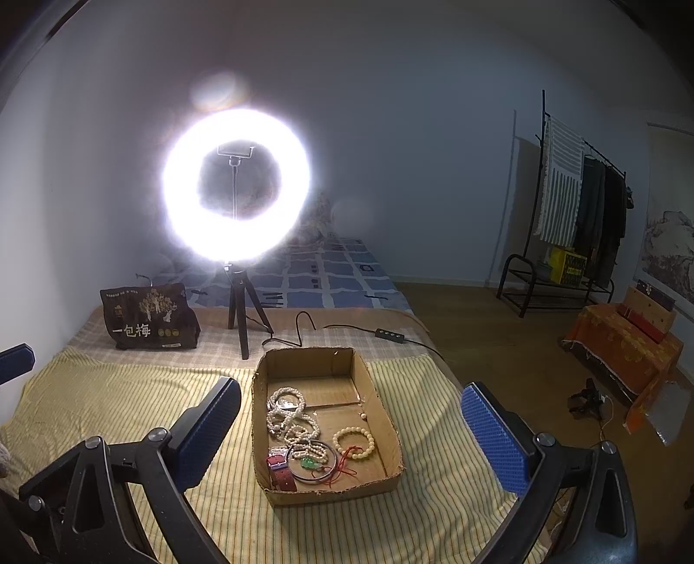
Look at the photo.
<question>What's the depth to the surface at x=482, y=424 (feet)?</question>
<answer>0.3 ft.</answer>
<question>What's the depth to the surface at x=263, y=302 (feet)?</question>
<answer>2.6 ft.</answer>
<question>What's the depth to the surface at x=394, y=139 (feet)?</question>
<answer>5.0 ft.</answer>
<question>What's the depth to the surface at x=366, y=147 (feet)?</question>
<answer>5.0 ft.</answer>
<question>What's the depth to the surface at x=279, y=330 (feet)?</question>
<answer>2.1 ft.</answer>
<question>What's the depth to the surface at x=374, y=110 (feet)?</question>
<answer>4.7 ft.</answer>
